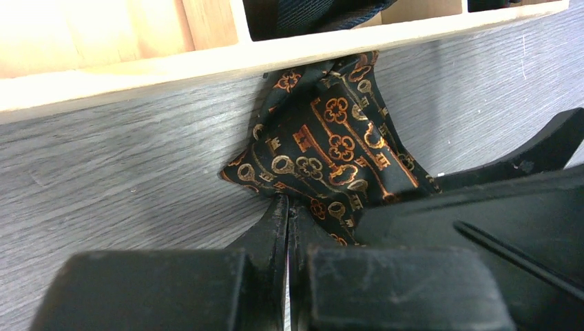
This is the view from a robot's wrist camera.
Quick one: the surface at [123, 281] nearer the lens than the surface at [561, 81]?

yes

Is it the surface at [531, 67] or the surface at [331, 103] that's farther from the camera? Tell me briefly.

The more distant is the surface at [531, 67].

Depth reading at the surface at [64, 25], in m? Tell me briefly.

About 0.095 m from the camera.

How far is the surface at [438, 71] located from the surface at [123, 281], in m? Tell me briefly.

I get 0.221 m.

